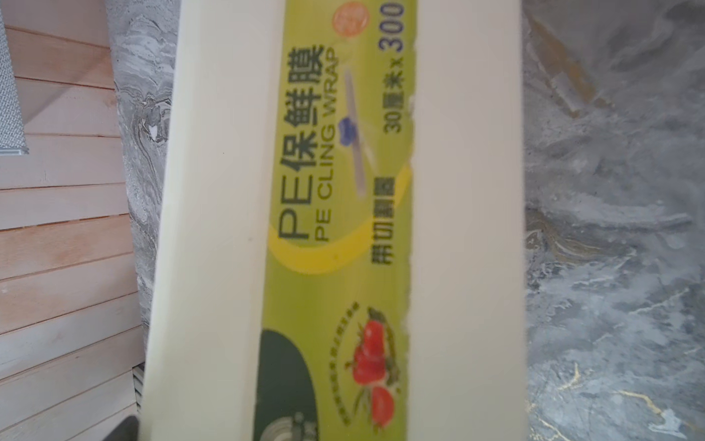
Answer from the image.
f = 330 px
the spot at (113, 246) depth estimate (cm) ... 49.3
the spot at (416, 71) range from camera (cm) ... 7.1
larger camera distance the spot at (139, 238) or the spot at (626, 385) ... spot at (139, 238)
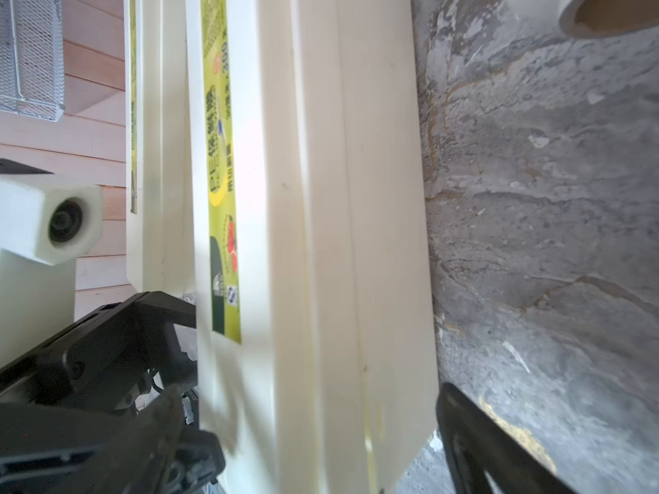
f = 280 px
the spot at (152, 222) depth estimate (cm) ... 23.3
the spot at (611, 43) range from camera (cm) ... 10.6
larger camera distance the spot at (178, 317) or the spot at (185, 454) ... spot at (178, 317)
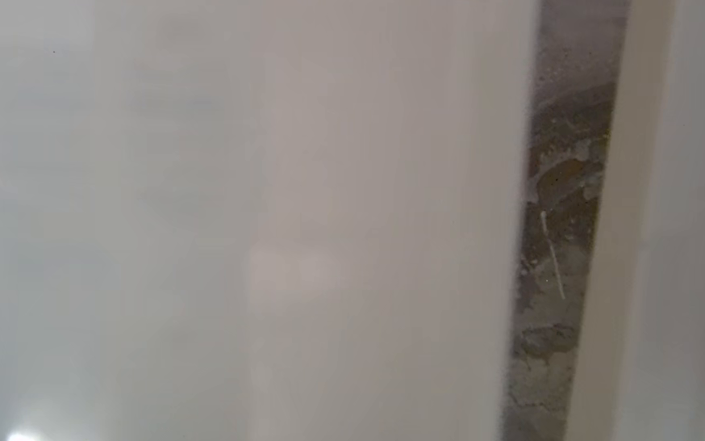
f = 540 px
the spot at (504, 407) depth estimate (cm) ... 19.7
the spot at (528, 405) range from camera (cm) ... 19.5
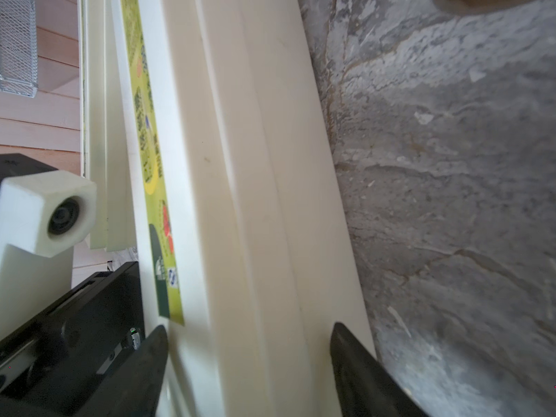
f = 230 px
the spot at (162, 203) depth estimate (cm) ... 8.6
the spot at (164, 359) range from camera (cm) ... 8.6
